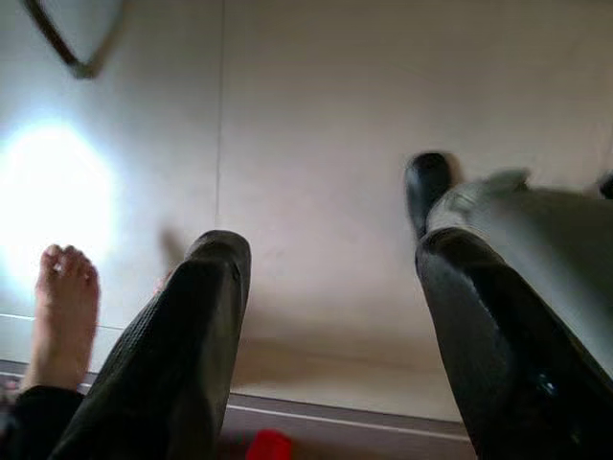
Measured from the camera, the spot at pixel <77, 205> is 668 mm away.
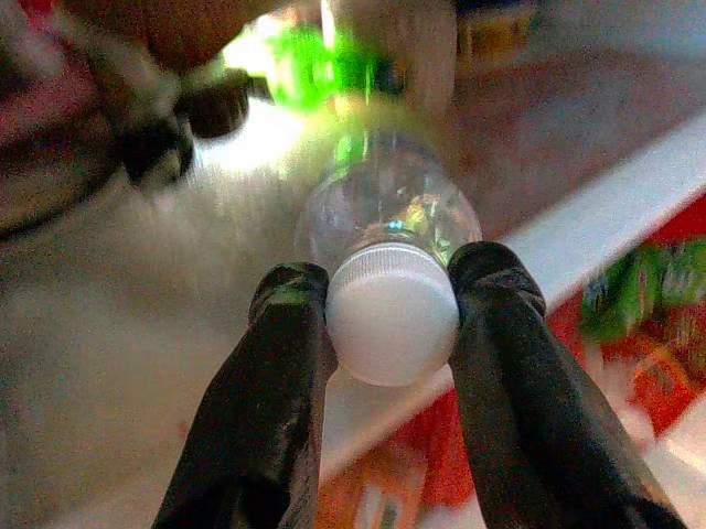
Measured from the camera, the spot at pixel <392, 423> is 114 mm away.
